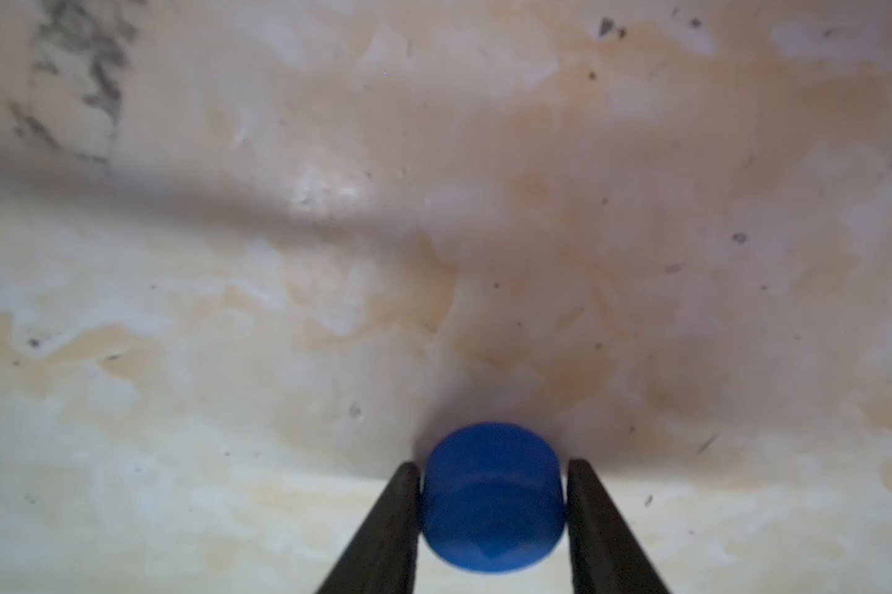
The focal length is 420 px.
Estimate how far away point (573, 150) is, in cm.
7.0
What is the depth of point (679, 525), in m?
0.112
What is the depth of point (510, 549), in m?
0.087
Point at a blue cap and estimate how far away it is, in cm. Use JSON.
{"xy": [492, 515], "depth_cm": 8.6}
